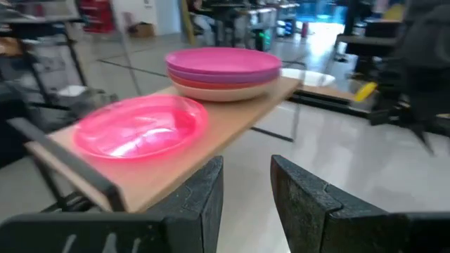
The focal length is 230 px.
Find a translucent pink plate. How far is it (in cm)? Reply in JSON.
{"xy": [145, 126], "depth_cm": 30.8}
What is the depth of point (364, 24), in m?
0.93
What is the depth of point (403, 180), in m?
0.42
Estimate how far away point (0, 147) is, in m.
1.75
